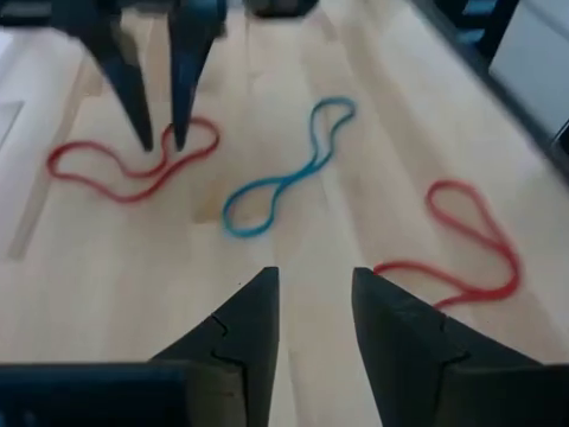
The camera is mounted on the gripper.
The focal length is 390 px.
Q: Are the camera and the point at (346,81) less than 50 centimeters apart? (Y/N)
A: Y.
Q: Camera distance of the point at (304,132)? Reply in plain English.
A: The point at (304,132) appears at a camera distance of 27.0 centimeters.
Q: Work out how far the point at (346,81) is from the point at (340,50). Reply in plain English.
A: Going straight from the point at (346,81) to the point at (340,50) covers 5.2 centimeters.
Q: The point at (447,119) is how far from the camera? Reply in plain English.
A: The photo places the point at (447,119) at a depth of 28.0 centimeters.
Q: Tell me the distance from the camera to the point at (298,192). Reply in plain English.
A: The point at (298,192) sits 23.2 centimeters from the camera.
